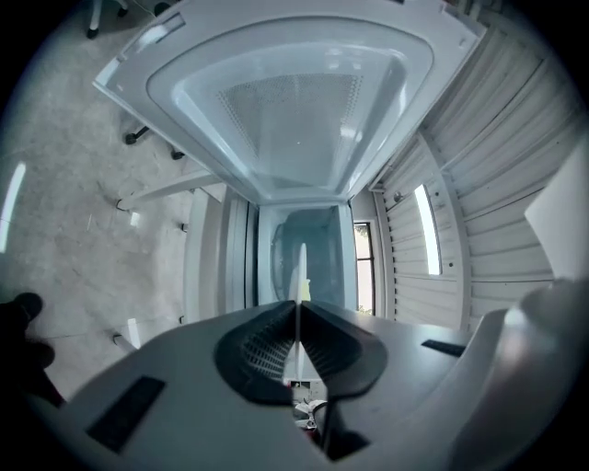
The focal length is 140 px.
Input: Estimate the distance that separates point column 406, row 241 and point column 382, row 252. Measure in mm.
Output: I'd say 651 mm.
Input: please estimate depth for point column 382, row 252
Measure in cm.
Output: Approximately 278.5 cm.
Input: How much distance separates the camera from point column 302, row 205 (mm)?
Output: It's roughly 335 mm from the lens.
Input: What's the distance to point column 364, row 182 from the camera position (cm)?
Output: Somewhere near 21.5 cm.
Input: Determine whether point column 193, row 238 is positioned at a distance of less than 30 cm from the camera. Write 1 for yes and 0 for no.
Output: 0
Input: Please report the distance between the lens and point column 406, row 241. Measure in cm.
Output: Approximately 221.6 cm.
